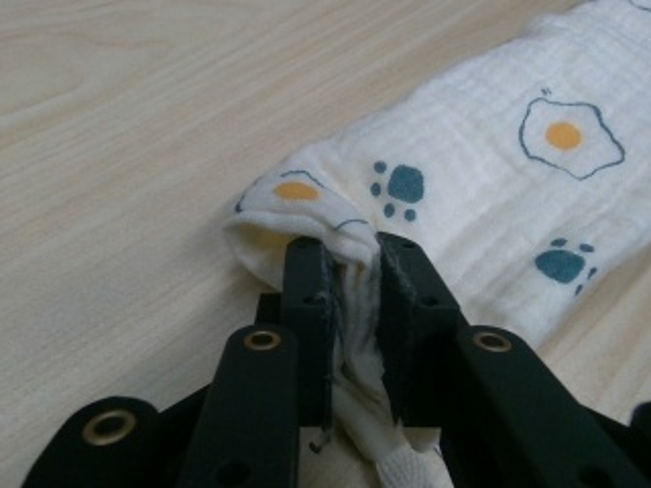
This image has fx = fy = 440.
Compute the depth of the spot at (188,281) in camera coordinates. Reply in plain English.
Answer: 11 centimeters.
So which is further, the spot at (239,293) or the spot at (263,37)? Reply in plain English.
Answer: My answer is the spot at (263,37).
Where along the depth axis is the spot at (501,33), counting from the camera? Reply in plain English.
Answer: Roughly 19 centimeters.
